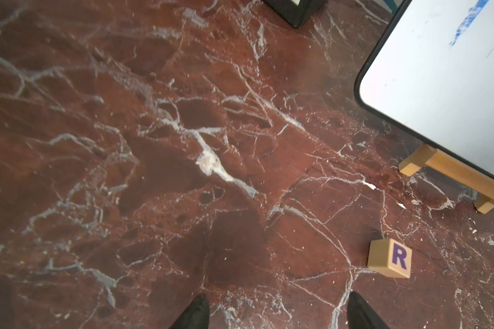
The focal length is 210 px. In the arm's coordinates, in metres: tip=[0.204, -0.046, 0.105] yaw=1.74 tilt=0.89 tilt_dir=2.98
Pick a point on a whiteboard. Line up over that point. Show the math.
Whiteboard: at (467, 71)
Spot straight below the gripper: (235, 284)
Offset right in the image ≈ 0.193 m
Offset up in the image ≈ 0.183 m
Image right, in the arm's axes = (cos(yaw), sin(yaw)) = (cos(1.74), sin(1.74)) = (-0.168, 0.986)
Image up, in the arm's axes = (-sin(yaw), cos(yaw)) = (-0.986, -0.168)
Move = offset right × image right + offset up × image up = 0.193 × (-0.168, 0.986) + 0.183 × (-0.986, -0.168) = (-0.213, 0.160) m
New position = tip + move = (0.204, -0.046) + (-0.213, 0.160) = (-0.009, 0.114) m
Length of the move = √((-0.213)² + 0.160²) = 0.266 m
Already lined up (within 0.02 m)? 0.266 ≥ 0.02, so no
